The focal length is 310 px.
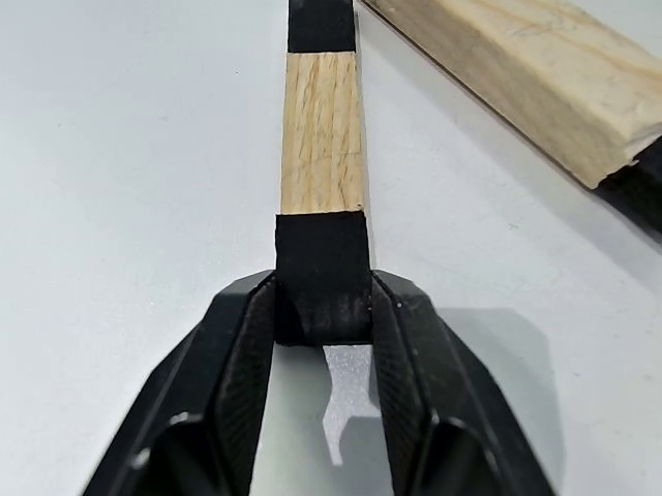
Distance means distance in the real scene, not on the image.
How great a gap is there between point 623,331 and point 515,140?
7.4cm

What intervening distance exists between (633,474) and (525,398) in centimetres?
3.3

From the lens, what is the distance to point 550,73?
0.323 feet

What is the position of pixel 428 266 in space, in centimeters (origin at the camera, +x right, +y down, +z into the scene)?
(3.2, 0.1, 10.3)

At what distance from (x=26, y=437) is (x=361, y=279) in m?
0.111

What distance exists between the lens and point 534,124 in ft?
0.364

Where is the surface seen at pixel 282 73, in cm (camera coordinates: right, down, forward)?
(-2.0, -8.0, 13.1)

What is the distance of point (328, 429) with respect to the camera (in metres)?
0.089

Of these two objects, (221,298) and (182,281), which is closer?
(221,298)

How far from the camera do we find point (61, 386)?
0.097 meters

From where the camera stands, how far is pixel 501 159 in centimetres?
11.7

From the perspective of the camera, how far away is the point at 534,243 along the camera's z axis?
10.6 cm

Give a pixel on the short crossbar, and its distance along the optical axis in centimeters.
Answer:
(322, 133), 11.4 centimeters

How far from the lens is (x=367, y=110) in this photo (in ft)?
0.406

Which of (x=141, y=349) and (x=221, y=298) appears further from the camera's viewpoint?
(x=141, y=349)

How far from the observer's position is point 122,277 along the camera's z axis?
0.108m

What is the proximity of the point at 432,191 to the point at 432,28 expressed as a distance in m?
0.067
